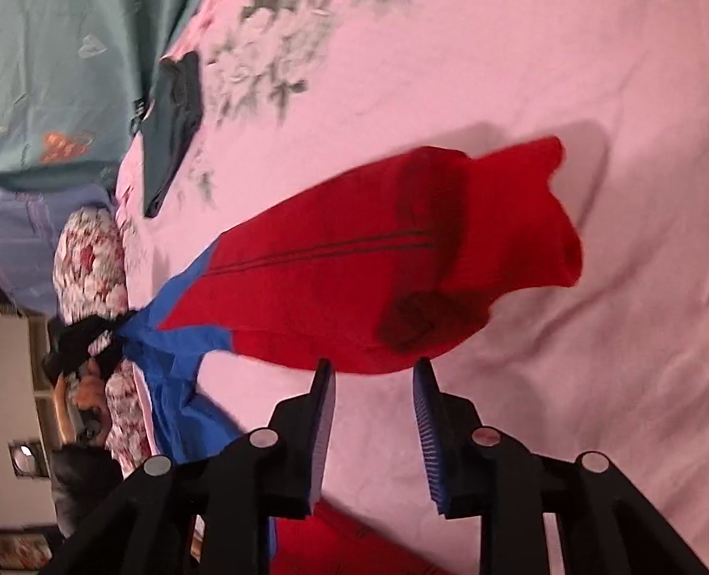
1. Quick sanity check: the point at (246, 565) more than 0.1 meters out from the camera? Answer yes or no.
no
2. How far is the point at (290, 542) from me, looking through this camera, in m? Number only.
0.201
3. Distance of the point at (554, 486) from camera < 0.1 meters? Answer yes or no.
yes
4. How far does the camera sit from the point at (196, 36), in m? Number only.
0.365
5. Check which of the point at (476, 559) and the point at (96, 208) is farther from the camera.
point at (96, 208)
6. At what distance from the camera does the point at (586, 163) appear, in m? Number only.
0.107
